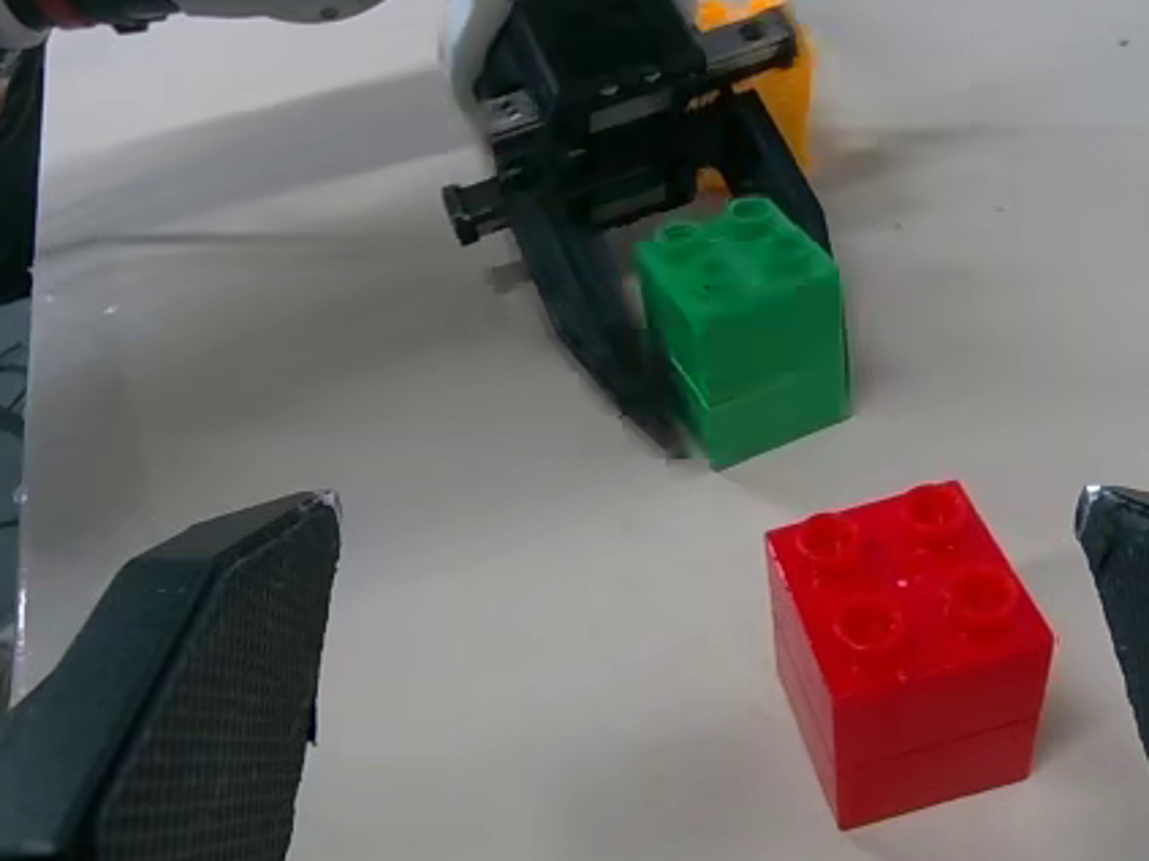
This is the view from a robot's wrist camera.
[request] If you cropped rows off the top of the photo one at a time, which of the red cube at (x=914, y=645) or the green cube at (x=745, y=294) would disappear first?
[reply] the green cube
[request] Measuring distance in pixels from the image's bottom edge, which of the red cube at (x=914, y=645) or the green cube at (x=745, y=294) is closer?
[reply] the red cube
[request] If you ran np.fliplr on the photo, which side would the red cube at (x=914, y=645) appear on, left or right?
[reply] left
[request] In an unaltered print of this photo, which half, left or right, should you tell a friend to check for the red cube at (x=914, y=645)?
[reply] right
